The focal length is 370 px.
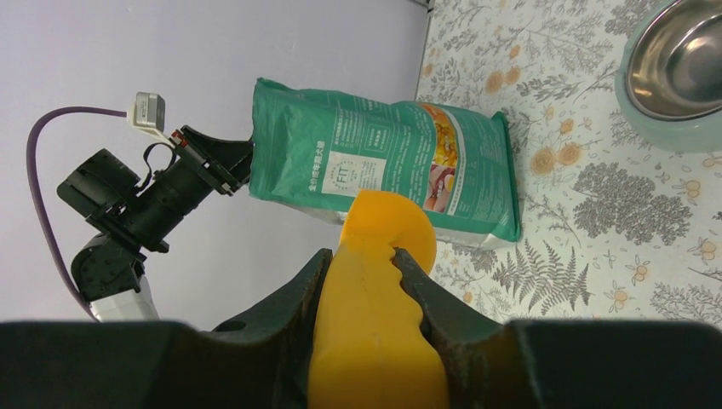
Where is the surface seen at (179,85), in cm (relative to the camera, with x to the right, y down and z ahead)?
(-36.9, -24.5, 72.8)

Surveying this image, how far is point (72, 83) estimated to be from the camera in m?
0.664

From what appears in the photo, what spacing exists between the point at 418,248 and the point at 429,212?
307mm

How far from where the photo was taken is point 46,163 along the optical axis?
67.4 cm

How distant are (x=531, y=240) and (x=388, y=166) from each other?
0.236 m

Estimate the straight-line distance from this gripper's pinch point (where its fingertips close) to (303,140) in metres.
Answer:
0.295

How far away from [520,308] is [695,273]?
0.212 metres

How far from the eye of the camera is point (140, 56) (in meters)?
0.695

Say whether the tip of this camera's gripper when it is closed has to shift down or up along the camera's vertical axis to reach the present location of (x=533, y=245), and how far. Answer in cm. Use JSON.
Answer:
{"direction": "down", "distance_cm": 3.3}

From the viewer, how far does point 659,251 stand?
372 mm

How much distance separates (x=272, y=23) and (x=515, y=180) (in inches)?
23.19

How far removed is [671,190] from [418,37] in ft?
2.250

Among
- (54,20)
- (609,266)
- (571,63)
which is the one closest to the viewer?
(609,266)

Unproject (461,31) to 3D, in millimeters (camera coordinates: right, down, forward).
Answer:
(190, -344, 713)

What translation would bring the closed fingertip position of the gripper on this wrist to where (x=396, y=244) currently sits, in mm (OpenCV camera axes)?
(15, -2, 14)

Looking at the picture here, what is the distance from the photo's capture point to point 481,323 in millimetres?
75

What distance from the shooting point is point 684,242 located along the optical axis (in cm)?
35.4

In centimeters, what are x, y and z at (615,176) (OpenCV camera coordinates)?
(28.9, -3.7, 41.9)

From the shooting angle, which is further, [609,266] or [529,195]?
[529,195]

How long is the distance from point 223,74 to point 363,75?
312mm

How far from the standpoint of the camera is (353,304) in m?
0.087

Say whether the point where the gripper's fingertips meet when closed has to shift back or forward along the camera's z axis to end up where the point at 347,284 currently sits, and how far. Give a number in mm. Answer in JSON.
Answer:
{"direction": "back", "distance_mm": 48}

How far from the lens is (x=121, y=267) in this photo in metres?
0.429

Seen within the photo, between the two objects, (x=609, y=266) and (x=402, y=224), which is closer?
(x=402, y=224)

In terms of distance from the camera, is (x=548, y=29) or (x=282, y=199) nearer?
(x=282, y=199)

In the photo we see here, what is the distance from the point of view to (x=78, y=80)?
66.6 cm

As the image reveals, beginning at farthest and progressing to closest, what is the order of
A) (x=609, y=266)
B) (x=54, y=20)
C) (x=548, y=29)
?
(x=54, y=20) → (x=548, y=29) → (x=609, y=266)
